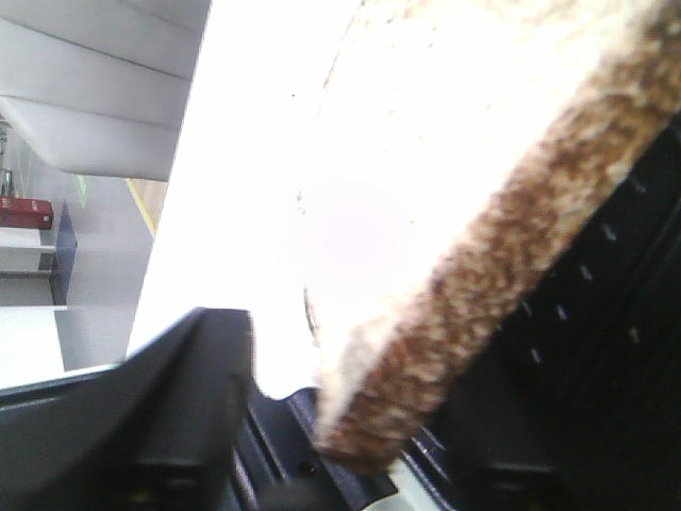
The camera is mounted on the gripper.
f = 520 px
Tell me the distance from the viewpoint to point (266, 399). Measure in mm. -> I'd estimate 200 millimeters.
Tell me the distance from the viewpoint to point (542, 184). Measure in mm. -> I'd estimate 71 millimeters.
Tell me the distance from the viewpoint to point (232, 87). Measure in mm. -> I'd estimate 435 millimeters.
Tell me the distance from the viewpoint to point (101, 67). Measure in mm. -> I'd estimate 1087 millimeters.
Tell me the distance from the viewpoint to point (258, 155). Measure in mm. -> I'd estimate 387 millimeters.
Tell me the distance from the viewpoint to point (346, 62). Measure in mm. -> I'd estimate 128 millimeters.
Find the distance between point (542, 184) and point (346, 62). Measure in mm. -> roughly 72 millimeters
In this picture, how far from the camera is point (485, 96) (mm)? -> 82 millimeters.
